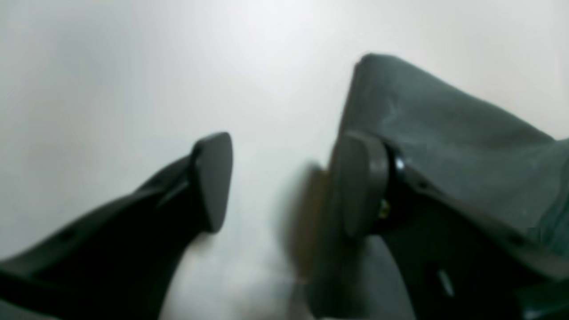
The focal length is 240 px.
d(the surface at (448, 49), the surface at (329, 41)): 79 mm.
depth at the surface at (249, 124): 123 mm.
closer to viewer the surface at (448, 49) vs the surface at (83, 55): The surface at (83, 55).
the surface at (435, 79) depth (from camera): 146 mm.
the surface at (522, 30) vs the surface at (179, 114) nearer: The surface at (179, 114).
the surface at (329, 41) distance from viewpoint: 128 mm.
